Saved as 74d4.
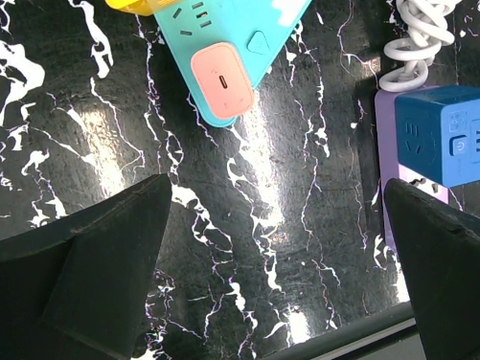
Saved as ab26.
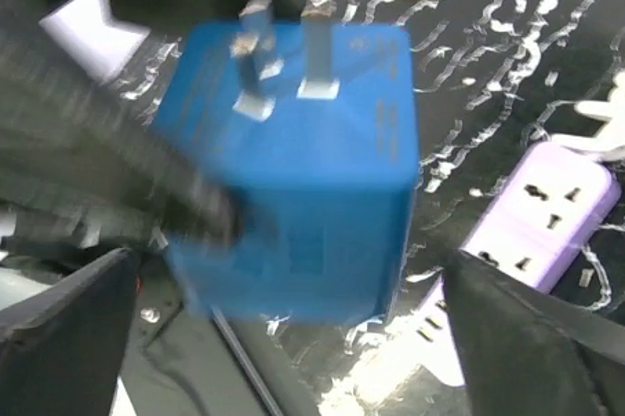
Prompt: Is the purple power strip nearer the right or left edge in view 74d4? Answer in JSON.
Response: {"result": "right"}

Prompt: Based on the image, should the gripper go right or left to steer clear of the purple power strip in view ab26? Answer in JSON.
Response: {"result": "left"}

